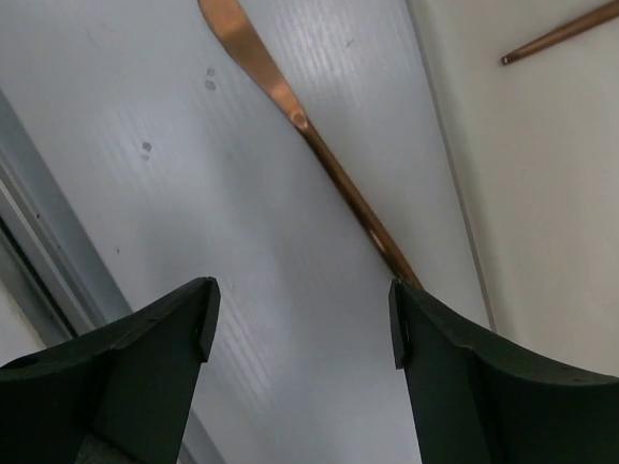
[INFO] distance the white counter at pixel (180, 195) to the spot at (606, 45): 194 millimeters
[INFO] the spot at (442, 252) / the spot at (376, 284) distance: 35 millimeters
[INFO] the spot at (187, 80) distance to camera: 178 millimeters
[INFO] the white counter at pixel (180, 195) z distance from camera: 193 millimeters
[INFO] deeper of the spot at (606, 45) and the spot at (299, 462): the spot at (299, 462)
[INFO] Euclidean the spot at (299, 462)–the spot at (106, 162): 188 millimeters
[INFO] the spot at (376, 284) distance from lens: 204 millimeters
